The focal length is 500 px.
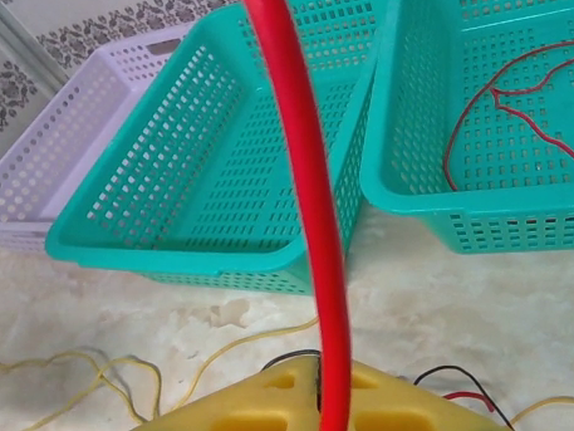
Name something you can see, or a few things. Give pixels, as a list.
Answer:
- red strands (558, 48)
- red cable (308, 140)

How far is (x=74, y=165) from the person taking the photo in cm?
71.4

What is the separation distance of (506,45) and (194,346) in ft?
1.341

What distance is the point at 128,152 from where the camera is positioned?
490 mm

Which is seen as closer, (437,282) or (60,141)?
(437,282)

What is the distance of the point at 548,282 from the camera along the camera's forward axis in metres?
0.322

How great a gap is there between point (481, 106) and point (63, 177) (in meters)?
0.557

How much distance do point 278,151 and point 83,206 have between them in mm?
200

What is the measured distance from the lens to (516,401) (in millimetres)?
288

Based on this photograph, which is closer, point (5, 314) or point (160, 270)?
point (160, 270)

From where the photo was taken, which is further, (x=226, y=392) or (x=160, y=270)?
(x=160, y=270)

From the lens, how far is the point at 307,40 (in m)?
0.556

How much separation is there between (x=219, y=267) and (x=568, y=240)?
0.225 metres

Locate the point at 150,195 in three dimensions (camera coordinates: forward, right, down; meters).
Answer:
(0.505, -0.137, -0.021)

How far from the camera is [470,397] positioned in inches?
11.86

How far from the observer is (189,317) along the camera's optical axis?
0.447m

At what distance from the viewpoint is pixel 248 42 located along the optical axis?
0.592 metres

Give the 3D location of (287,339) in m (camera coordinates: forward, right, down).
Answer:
(0.388, 0.000, 0.096)
